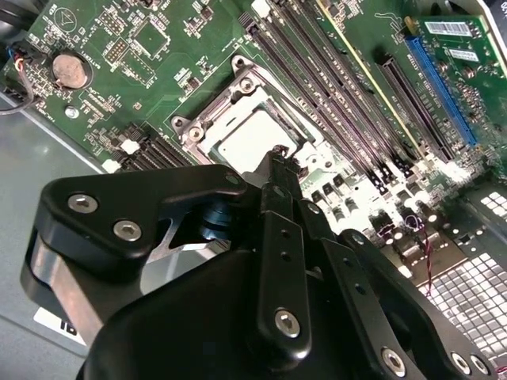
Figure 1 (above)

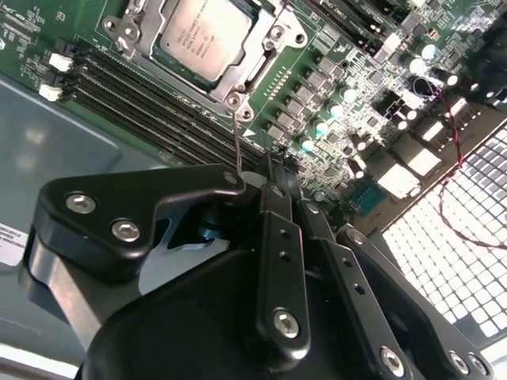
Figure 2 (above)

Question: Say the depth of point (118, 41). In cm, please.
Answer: 17.8 cm

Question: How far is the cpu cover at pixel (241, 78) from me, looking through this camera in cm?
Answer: 18.9 cm

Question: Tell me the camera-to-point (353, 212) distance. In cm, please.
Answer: 24.3 cm

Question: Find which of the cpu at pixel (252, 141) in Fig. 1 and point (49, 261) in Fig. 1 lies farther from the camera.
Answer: The cpu at pixel (252, 141) in Fig. 1

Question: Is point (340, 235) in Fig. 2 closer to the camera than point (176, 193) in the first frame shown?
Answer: No

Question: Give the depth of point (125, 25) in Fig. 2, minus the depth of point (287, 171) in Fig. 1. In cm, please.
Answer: 2.4 cm

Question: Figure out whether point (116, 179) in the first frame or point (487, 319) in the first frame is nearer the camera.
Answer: Point (116, 179) in the first frame

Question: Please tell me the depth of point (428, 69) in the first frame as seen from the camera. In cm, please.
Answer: 18.8 cm

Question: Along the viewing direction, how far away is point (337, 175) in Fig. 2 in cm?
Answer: 23.1 cm

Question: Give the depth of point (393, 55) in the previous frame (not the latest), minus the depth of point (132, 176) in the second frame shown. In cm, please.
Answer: 10.2 cm

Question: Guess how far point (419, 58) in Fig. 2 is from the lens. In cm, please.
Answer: 18.3 cm

